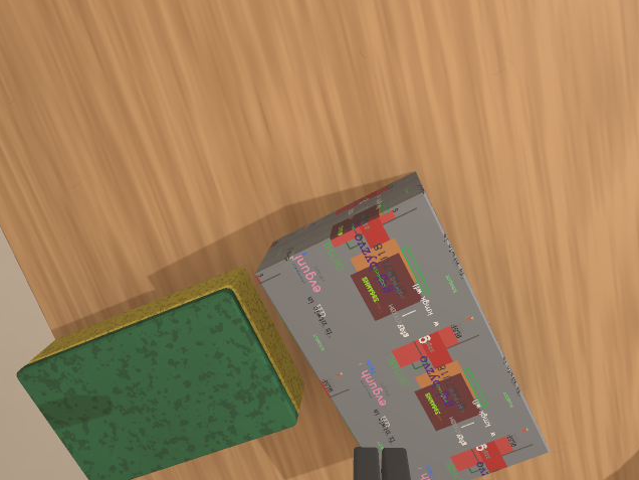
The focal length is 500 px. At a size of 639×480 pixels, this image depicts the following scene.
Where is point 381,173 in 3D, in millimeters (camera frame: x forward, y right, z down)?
(210, 26, -28)

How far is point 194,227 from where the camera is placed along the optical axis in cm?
22.6

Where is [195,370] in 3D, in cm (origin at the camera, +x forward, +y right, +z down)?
(21.4, -5.2, 5.5)

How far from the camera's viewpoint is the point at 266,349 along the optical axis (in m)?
0.217

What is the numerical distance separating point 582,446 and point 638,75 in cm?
17.3

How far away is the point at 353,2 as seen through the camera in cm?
19.0

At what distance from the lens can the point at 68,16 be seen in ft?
0.665

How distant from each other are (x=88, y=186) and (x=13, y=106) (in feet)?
0.141

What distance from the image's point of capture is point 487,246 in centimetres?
21.5

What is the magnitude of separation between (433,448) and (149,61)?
0.193m

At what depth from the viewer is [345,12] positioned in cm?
19.2

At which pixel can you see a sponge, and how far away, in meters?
[168, 380], 0.217 meters

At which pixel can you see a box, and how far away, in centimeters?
(401, 336), 18.9 centimeters

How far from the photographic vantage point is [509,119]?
198mm

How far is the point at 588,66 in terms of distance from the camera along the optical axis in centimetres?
18.9
